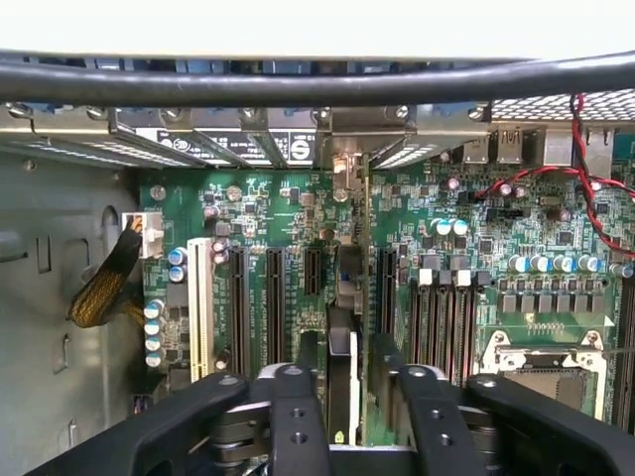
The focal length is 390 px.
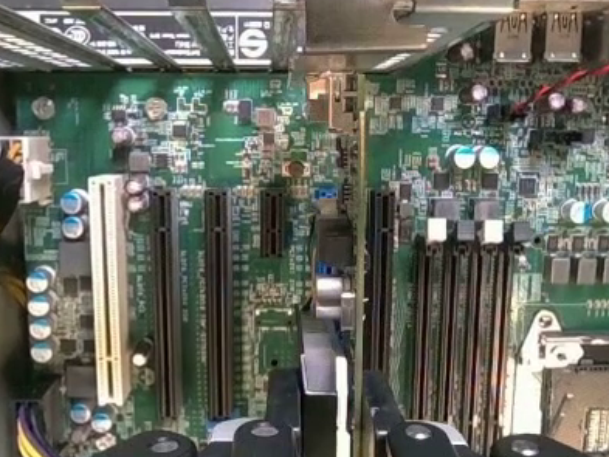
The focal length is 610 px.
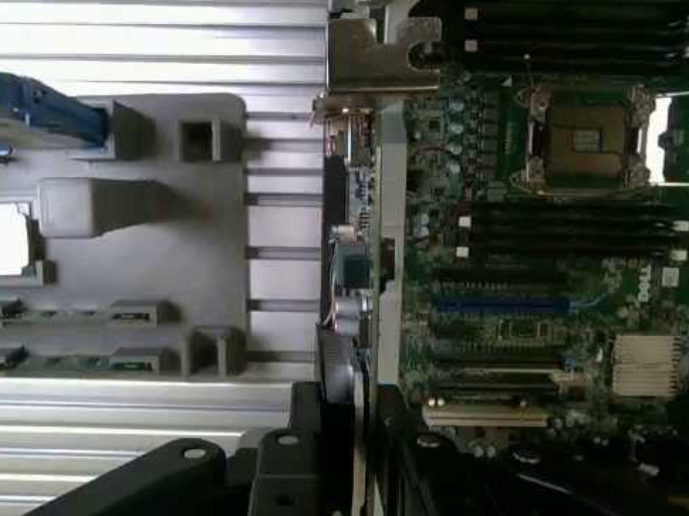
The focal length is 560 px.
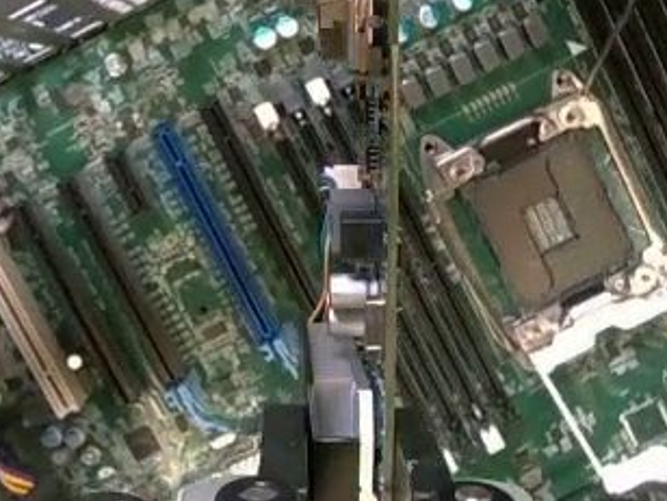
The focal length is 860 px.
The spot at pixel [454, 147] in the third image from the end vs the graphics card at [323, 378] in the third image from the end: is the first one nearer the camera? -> No.
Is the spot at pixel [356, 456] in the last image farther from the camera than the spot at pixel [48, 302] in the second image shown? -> No.
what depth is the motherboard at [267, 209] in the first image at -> 21.7cm.
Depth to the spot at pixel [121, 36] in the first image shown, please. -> 6.1cm.
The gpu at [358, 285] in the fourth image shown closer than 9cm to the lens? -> No.
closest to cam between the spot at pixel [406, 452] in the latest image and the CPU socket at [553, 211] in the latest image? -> The spot at pixel [406, 452] in the latest image.
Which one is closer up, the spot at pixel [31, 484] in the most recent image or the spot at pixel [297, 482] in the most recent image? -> The spot at pixel [297, 482] in the most recent image.
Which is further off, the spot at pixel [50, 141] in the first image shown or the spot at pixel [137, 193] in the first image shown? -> The spot at pixel [137, 193] in the first image shown.
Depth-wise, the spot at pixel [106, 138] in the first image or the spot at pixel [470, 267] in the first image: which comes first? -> The spot at pixel [106, 138] in the first image.
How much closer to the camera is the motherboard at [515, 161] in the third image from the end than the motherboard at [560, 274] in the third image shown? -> 16.9cm.
